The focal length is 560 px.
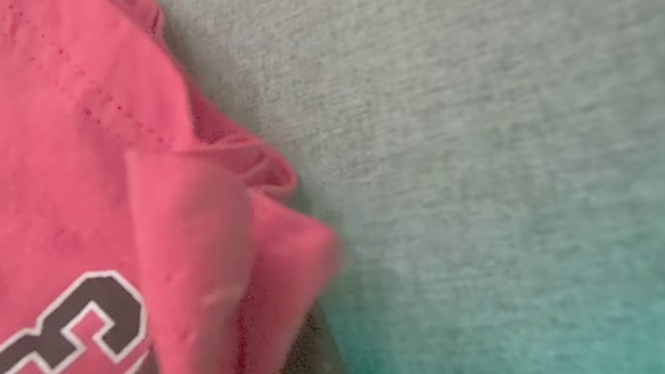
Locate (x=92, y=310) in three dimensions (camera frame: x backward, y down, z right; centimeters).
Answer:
(-8.3, 1.9, -3.7)

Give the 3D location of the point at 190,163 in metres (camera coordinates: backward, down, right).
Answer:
(-0.082, -0.003, -0.021)

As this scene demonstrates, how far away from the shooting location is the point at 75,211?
0.090m

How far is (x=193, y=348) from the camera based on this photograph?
0.066m

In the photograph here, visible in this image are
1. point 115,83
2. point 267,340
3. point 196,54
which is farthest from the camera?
point 196,54

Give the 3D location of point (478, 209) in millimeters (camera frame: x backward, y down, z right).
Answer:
(-85, 3, 20)

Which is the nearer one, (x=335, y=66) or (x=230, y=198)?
(x=230, y=198)

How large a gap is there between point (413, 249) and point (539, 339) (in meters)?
0.020

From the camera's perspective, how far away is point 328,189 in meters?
0.096

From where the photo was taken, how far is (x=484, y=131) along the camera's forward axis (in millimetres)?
87

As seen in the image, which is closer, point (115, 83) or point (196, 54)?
point (115, 83)

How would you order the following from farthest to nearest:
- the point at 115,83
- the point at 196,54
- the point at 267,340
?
the point at 196,54
the point at 115,83
the point at 267,340

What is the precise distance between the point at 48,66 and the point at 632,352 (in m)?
0.099

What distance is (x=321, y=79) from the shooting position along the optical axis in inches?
4.03

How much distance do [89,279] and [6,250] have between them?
0.056 ft

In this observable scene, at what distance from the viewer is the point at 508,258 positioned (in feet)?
0.267

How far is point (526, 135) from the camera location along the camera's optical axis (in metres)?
0.084

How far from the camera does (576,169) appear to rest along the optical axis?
80 mm

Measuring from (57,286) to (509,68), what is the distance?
0.077m

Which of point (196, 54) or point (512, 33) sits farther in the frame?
point (196, 54)

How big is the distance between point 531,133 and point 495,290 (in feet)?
0.073

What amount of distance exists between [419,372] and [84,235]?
2.24 inches

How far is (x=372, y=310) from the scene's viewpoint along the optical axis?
0.088 metres
